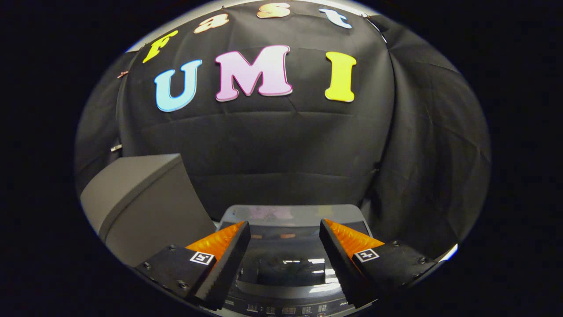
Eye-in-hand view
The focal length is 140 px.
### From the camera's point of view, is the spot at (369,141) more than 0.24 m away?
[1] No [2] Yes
2

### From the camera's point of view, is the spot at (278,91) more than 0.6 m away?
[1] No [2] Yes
1

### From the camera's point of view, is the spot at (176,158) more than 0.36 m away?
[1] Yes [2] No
2

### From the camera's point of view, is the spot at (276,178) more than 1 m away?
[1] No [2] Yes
1

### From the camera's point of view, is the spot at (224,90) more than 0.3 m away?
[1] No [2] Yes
2

